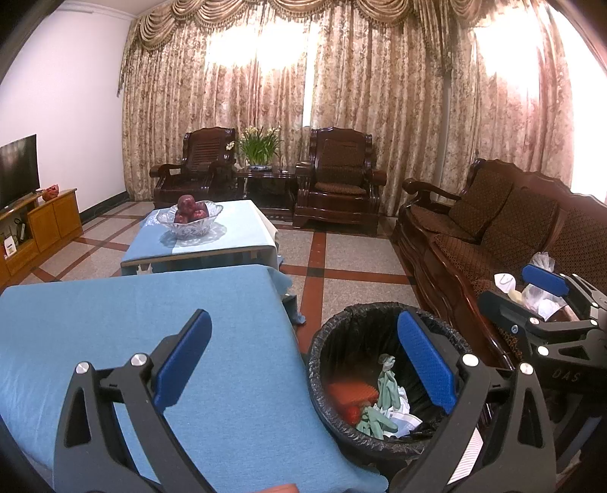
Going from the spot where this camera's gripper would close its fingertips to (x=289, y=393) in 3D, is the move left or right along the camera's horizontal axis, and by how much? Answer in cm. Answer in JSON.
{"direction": "left", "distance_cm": 2.6}

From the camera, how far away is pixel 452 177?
7.399 ft

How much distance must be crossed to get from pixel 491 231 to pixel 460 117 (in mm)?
1722

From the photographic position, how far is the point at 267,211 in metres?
2.38

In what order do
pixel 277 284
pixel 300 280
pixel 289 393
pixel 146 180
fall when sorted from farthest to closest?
pixel 146 180, pixel 300 280, pixel 277 284, pixel 289 393

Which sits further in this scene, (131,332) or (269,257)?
(269,257)

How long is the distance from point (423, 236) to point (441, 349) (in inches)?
59.09

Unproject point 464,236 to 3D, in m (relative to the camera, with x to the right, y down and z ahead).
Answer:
(1.133, -0.090, 1.377)

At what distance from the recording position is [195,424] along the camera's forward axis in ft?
0.82

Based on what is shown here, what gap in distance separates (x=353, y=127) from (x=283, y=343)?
269.0 cm

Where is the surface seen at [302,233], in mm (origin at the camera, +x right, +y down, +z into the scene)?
(-25, -143, 2132)

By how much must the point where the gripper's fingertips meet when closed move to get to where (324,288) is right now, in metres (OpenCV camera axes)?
(0.118, 0.208, 1.281)

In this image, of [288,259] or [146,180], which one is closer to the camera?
[288,259]

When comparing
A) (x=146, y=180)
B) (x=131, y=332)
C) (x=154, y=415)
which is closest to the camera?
(x=154, y=415)

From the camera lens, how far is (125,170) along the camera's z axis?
2916 mm

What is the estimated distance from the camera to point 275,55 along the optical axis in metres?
2.12

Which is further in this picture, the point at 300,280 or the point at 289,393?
the point at 300,280

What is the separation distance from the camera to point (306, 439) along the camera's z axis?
255 millimetres

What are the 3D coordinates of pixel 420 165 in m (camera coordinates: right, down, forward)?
(1.470, -1.071, 2.585)

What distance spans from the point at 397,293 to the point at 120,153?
4.34 m

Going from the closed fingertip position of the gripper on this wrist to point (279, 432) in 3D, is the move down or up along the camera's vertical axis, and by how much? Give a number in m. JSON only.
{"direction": "down", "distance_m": 0.235}

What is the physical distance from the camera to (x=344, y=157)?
2.45 m

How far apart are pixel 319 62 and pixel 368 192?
69.59 inches

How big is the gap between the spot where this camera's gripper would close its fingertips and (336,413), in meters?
0.25

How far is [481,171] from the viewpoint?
1532 mm

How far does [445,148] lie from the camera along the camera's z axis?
7.907 ft

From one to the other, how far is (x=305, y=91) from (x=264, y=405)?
9.649 feet
